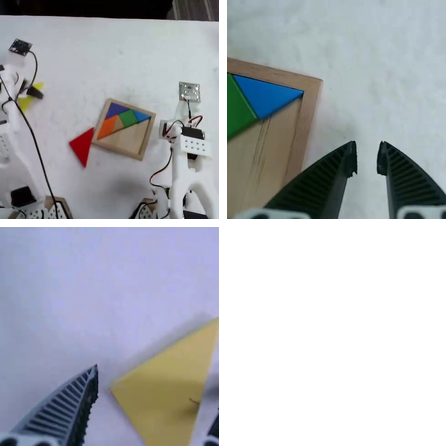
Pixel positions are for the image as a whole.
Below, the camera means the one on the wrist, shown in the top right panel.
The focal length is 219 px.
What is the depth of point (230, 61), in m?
0.144
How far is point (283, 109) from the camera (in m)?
0.149
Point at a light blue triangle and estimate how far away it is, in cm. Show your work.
Pixel: (266, 94)
Opposite edges: (260, 118), (268, 82)
Size in the image = sqrt((268 - 260)^2 + (118 - 82)^2) = 37 px
True size ≈ 2.4 cm
Depth = focal length * true size / size in the image = 219 * 2.4 / 37 = 14.2 cm
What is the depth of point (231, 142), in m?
0.151
